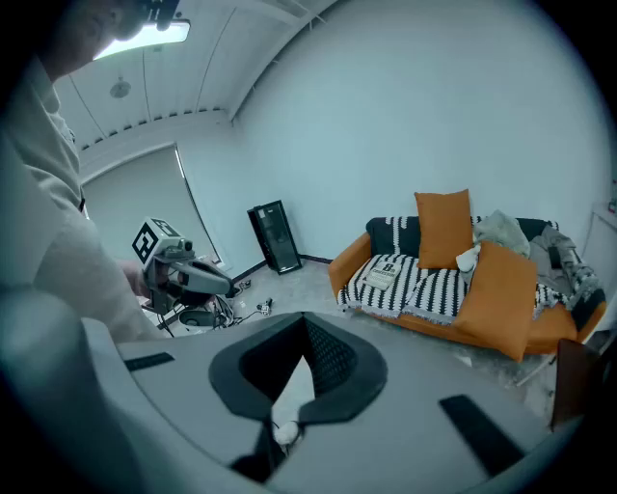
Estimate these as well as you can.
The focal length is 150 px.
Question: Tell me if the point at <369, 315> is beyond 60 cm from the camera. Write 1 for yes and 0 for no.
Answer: 1

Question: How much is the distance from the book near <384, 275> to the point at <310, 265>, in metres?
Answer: They're about 1.339 m apart.

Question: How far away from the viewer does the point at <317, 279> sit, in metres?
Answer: 1.785 m or so.

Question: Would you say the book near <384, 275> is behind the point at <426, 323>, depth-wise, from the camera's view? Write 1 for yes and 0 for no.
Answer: 1

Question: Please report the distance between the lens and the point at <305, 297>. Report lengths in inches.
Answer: I'd estimate 61.0 in.

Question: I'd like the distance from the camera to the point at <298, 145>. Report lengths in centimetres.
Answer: I'd say 151.7 cm.

